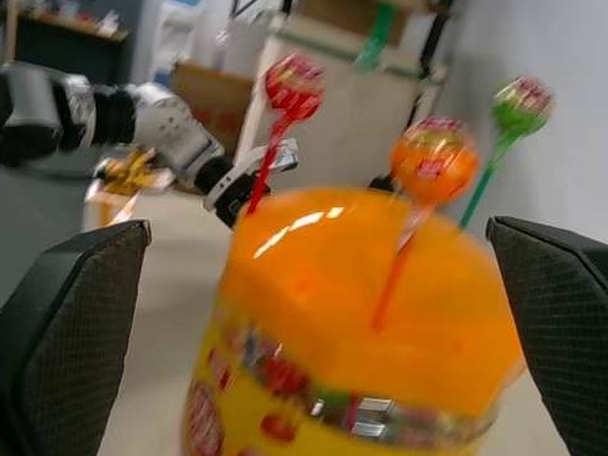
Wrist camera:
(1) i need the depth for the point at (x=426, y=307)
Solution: around 17.7 centimeters
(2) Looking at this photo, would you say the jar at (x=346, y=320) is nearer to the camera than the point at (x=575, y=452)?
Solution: no
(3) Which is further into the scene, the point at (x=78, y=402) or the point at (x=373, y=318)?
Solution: the point at (x=373, y=318)
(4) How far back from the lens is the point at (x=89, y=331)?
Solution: around 7.4 centimeters
